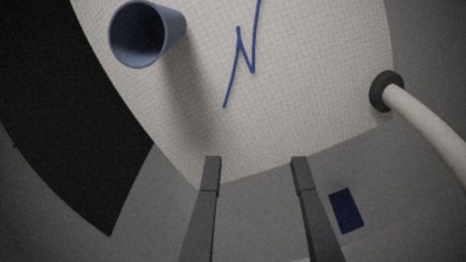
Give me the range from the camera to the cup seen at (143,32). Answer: 22.4 centimeters
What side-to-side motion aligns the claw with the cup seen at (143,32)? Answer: 14.9 centimeters left
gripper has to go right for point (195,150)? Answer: no
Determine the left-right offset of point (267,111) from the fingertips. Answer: 3.6 centimeters right
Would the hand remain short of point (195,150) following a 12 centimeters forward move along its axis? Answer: yes
